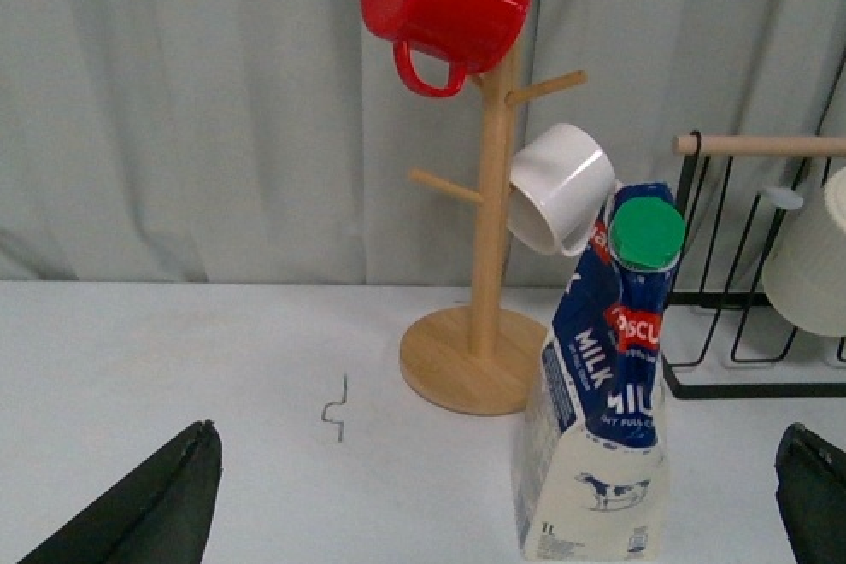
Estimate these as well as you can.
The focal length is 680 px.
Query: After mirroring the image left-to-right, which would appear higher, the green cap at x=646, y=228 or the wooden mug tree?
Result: the green cap
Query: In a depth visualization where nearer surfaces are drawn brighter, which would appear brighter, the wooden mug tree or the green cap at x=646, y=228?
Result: the green cap
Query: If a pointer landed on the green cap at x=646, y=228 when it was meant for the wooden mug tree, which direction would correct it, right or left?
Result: left
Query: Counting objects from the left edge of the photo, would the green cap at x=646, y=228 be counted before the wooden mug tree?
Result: no
